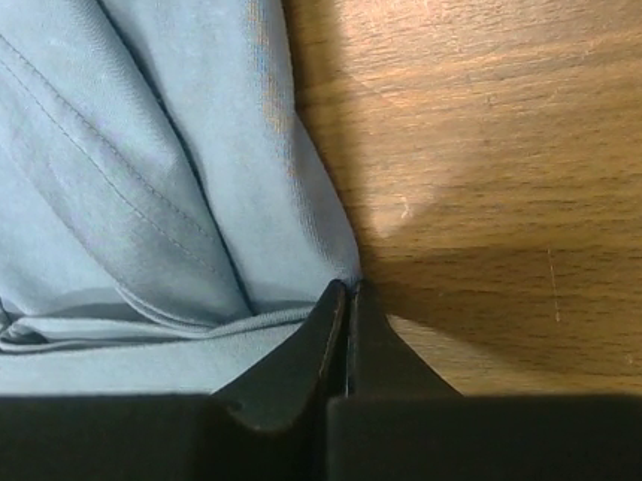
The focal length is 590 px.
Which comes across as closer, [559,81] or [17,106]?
[559,81]

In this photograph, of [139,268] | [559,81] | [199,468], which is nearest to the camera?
[199,468]

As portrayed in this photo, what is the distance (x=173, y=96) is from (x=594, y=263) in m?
0.106

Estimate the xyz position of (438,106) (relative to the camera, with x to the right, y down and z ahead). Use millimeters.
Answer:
(25, -28, 121)

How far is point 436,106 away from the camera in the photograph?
0.122 metres

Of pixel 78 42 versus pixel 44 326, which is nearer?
pixel 78 42

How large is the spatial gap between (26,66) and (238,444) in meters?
0.151

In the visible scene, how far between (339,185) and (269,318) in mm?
39

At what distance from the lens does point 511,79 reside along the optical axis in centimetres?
11.1

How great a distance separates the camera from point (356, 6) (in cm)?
12.3

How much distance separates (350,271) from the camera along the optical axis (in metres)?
0.146

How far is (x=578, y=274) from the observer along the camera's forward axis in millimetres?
119

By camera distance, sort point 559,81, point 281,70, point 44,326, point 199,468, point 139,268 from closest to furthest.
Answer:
point 199,468 → point 559,81 → point 281,70 → point 139,268 → point 44,326

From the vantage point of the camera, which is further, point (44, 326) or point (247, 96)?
point (44, 326)

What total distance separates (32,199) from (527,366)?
0.523 feet

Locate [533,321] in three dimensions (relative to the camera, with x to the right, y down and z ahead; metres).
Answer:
(0.048, 0.018, 0.130)

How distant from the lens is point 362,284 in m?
0.145

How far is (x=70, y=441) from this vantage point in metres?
0.035

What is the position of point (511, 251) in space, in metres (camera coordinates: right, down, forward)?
(0.042, 0.002, 0.126)

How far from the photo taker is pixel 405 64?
0.399 feet

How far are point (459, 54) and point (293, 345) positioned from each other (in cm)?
6.5

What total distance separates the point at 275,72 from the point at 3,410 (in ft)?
0.337

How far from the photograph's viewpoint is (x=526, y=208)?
0.120m
